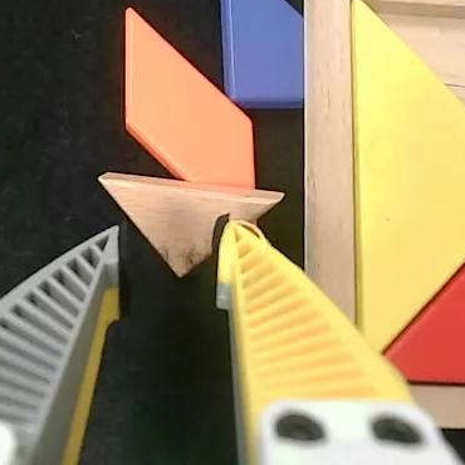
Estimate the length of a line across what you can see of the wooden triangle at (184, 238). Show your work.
True span ≈ 2.5 cm
Edge pixels: (180, 277), (191, 182)
Span in pixels = √((191 − 180)² + (277 − 182)²) = 96 px
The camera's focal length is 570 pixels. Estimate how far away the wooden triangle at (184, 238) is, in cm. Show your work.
Depth = focal length × true span / span in pixels = 570 × 2.5 / 96 = 14.8 cm
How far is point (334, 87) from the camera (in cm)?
15.9
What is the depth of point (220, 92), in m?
0.162
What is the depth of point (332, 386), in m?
0.083
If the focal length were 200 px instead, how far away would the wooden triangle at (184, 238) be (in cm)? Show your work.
Depth = focal length × true span / span in pixels = 200 × 2.5 / 96 = 5.2 cm
